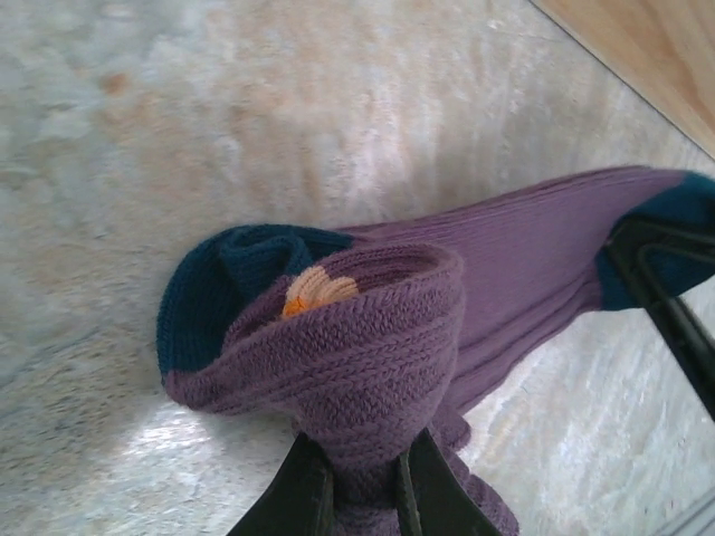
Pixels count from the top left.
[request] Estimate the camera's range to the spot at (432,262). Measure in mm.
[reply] Roughly 87mm from the viewpoint.
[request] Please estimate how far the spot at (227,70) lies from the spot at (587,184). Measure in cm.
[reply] Around 11.5cm.
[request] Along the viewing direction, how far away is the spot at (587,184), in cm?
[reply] Approximately 14.3cm.
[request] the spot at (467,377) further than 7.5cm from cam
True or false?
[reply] true
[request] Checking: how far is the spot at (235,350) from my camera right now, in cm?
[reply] Approximately 7.8cm.
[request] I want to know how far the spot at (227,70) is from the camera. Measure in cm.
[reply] That's 10.1cm.
